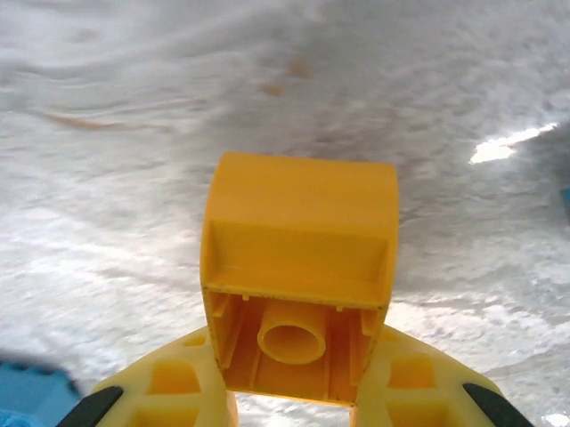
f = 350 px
The Euclidean distance from the surface at (207, 341) to the surface at (101, 163) measures 6.1cm.
The surface at (549, 107) lies at roughly 7.0cm from the camera.
distance from the surface at (294, 318) to the surface at (438, 366) is roughly 3.0cm
The photo places the surface at (207, 341) at a depth of 8.1cm.
